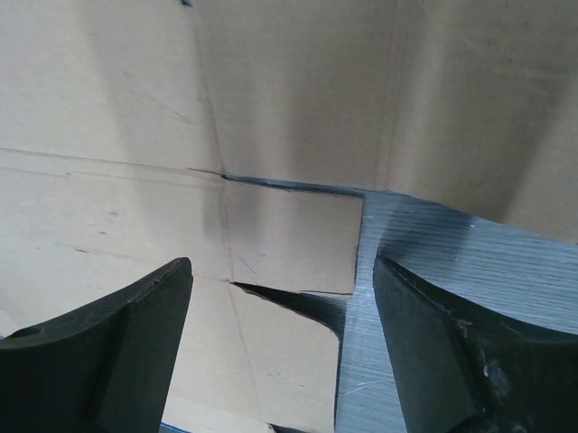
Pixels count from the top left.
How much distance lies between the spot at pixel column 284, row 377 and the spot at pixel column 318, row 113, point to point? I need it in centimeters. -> My estimate is 17.8 centimeters.
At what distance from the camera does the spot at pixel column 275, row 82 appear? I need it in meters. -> Estimated at 0.115 meters.
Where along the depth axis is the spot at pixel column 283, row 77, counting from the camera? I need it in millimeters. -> Approximately 113 millimeters.
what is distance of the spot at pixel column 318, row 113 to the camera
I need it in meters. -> It's 0.117 meters away.
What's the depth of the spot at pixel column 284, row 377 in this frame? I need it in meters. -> About 0.229 meters.
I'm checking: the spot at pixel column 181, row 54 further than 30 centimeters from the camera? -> no
